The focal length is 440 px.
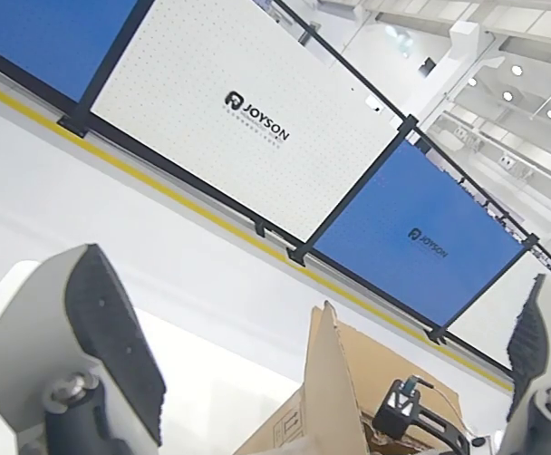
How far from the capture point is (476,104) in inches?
286.48

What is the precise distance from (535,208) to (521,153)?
38.00 inches

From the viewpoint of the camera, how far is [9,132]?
6.572 ft

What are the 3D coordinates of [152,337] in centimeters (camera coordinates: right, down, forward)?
(-17.5, 15.8, 62.9)

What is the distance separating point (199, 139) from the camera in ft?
8.182

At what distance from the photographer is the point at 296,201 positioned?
2740 millimetres

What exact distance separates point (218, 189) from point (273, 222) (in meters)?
0.403

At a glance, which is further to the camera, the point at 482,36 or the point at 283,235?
the point at 482,36

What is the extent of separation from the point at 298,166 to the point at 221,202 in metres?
0.516

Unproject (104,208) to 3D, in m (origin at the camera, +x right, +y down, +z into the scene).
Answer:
(-0.758, -0.081, 2.020)

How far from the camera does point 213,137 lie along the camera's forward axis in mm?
2495

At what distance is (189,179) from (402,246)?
1.509m

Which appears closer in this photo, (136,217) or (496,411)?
(136,217)

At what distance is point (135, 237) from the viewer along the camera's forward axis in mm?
2003

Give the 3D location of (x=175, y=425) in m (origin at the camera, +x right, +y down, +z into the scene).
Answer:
(-0.124, 0.246, 0.532)

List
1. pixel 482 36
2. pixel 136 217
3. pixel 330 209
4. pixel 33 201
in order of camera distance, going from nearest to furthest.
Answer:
pixel 33 201 < pixel 136 217 < pixel 330 209 < pixel 482 36

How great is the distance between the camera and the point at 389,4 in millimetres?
6941

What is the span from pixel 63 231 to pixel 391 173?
6.125 feet

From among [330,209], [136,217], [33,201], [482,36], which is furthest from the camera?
[482,36]

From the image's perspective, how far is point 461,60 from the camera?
21.212 ft

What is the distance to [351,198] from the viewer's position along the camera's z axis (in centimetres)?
276.8

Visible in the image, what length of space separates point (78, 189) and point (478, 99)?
23.517 ft

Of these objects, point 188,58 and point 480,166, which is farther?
point 480,166
